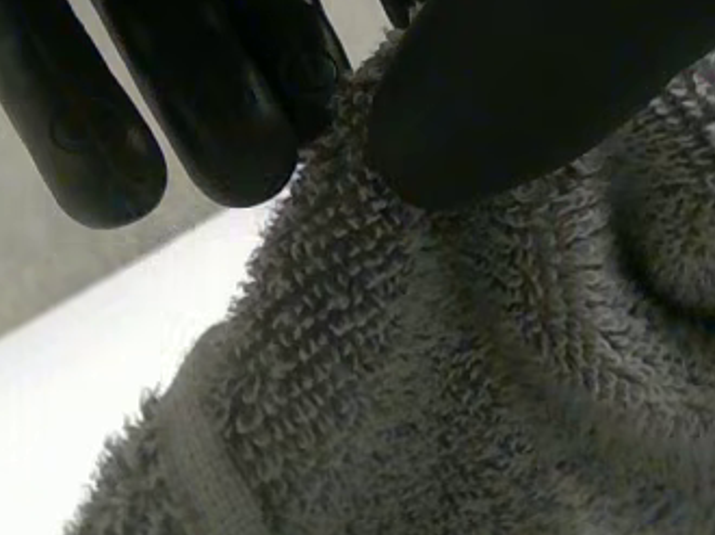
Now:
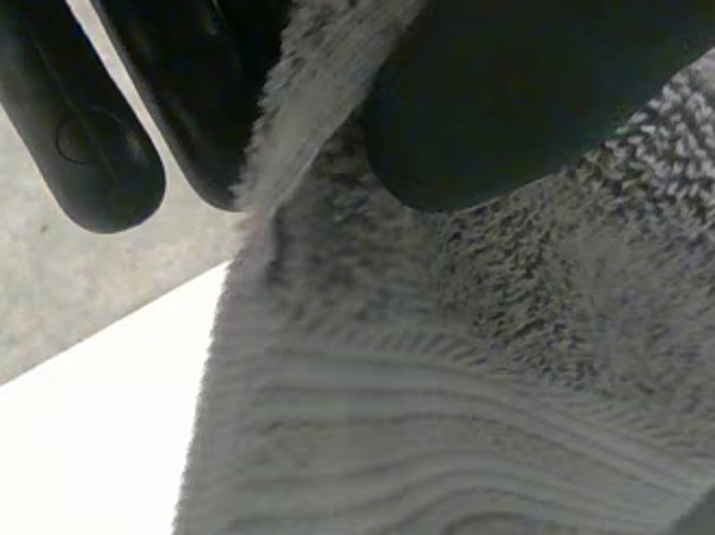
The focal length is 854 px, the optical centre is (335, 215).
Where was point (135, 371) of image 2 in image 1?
out of view
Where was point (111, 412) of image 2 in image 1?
out of view
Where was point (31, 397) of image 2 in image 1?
out of view
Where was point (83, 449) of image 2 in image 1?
out of view
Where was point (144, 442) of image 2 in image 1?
out of view
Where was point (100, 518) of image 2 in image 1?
out of view
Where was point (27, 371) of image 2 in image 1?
out of view
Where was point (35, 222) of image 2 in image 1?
out of view
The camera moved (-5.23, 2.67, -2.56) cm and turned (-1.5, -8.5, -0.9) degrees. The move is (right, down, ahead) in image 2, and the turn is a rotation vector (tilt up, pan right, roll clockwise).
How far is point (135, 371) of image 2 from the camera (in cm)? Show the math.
In image 1: out of view, so can't triangulate
Depth by eye ≈ 63.5 cm
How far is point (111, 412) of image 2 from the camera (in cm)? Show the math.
In image 1: out of view, so can't triangulate
Depth by eye ≈ 58.8 cm
